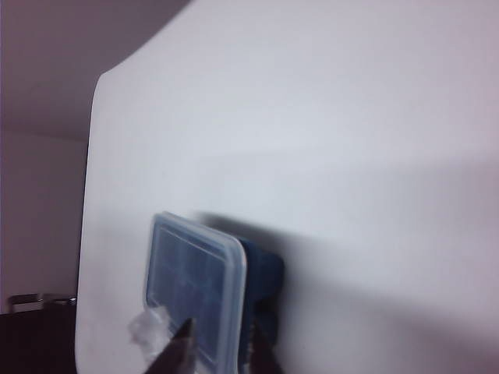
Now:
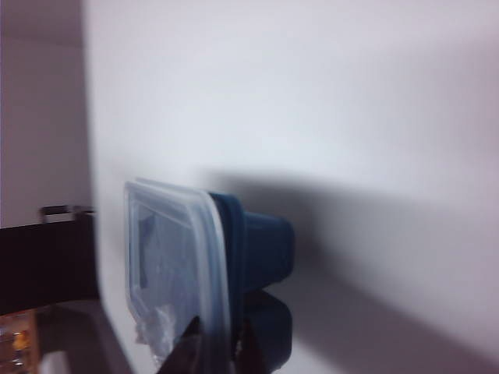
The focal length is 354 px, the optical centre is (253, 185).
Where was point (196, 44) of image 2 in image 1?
[181, 127]
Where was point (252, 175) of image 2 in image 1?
[220, 214]
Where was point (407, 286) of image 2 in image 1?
[313, 263]
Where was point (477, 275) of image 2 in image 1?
[345, 245]
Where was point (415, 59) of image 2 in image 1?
[308, 130]
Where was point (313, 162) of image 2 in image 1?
[260, 197]
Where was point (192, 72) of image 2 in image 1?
[177, 146]
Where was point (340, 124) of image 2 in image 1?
[274, 170]
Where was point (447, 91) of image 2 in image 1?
[323, 146]
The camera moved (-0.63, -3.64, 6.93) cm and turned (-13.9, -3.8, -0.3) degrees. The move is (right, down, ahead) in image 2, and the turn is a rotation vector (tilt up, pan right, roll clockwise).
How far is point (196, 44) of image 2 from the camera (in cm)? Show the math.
Same point in image 1: (181, 127)
Lens distortion: small
With the camera's turn undone = (181, 127) rotated by (13.9, 3.8, 0.3) degrees = (201, 34)
Parallax in y = 34 - 44 = -10 px
Pixels from centre = 34 - 185 = -151 px
Depth = (focal length * move down - pixels from centre * move ahead) / parallax = (354 * (-3.64) - (-151) * 6.93) / (-10) = (-1288.56 - (-1046.43)) / (-10) = -242.13 / (-10) = 24.2 cm
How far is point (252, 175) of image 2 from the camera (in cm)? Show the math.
Same point in image 1: (220, 214)
Lens distortion: small
With the camera's turn undone = (220, 214) rotated by (13.9, 3.8, 0.3) degrees = (244, 127)
Parallax in y = 127 - 175 = -48 px
Pixels from centre = 127 - 185 = -58 px
Depth = (focal length * move down - pixels from centre * move ahead) / parallax = (354 * (-3.64) - (-58) * 6.93) / (-48) = (-1288.56 - (-401.94)) / (-48) = -886.62 / (-48) = 18.5 cm
